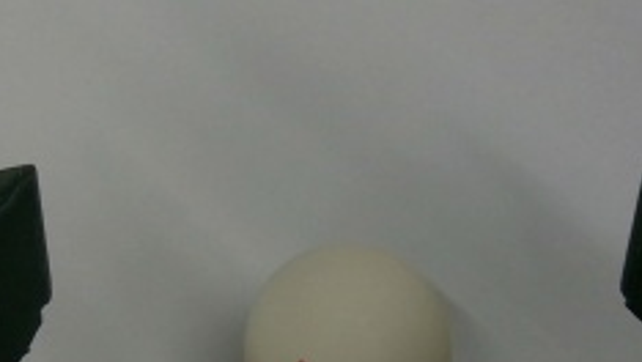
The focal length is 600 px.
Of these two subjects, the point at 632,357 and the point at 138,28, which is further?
the point at 138,28

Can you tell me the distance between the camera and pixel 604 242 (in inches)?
6.03

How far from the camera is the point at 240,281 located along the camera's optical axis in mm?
140

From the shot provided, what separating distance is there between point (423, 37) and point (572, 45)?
43 millimetres

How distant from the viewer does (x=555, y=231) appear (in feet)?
0.501

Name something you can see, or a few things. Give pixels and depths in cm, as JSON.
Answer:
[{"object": "ping-pong ball", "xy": [347, 349], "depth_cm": 10.0}]

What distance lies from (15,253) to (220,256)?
2.66 inches

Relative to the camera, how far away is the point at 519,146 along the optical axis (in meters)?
0.161

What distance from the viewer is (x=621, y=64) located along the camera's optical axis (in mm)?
175

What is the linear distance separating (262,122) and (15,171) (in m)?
0.081

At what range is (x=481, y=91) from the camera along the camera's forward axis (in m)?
0.166

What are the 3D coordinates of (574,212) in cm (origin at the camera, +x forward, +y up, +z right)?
(15.5, -0.8, 6.4)

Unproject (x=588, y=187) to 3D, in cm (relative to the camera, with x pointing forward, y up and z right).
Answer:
(15.8, -0.2, 6.9)

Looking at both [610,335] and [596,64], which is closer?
[610,335]

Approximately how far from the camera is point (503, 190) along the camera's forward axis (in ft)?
0.511

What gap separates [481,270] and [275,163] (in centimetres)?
5.7

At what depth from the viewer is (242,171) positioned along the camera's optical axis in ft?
0.493
